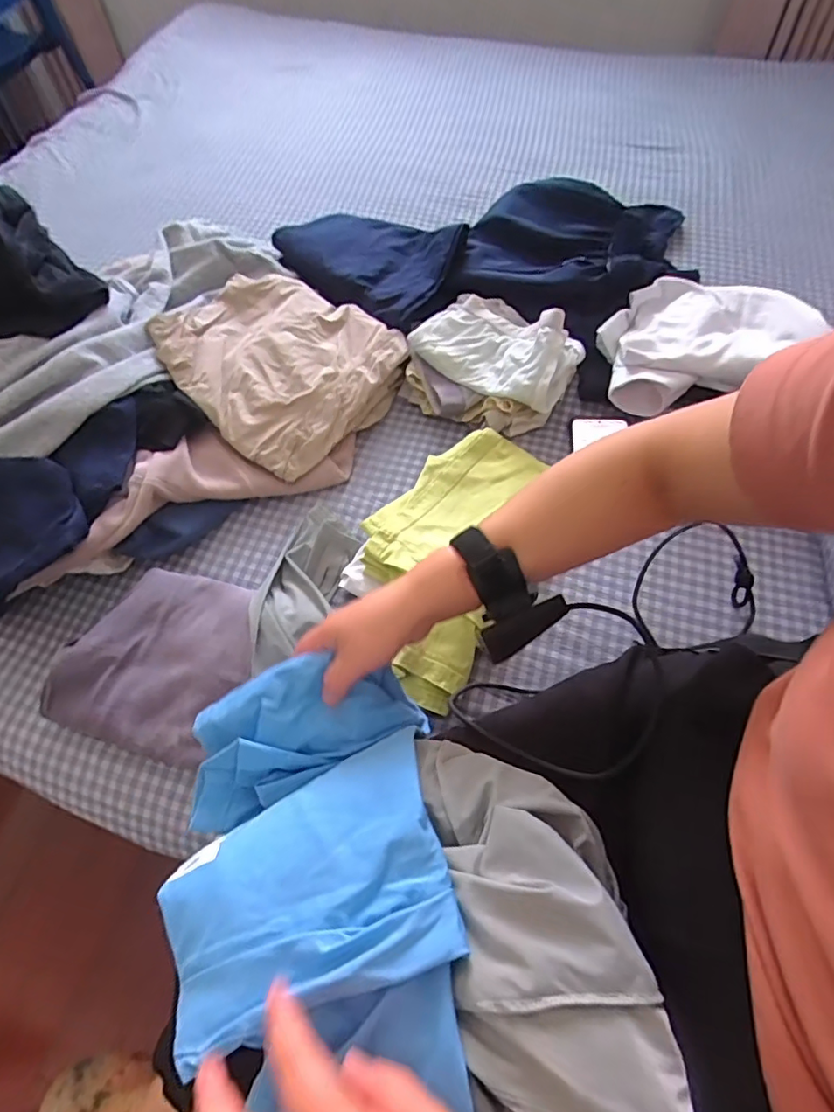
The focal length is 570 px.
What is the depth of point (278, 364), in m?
0.72
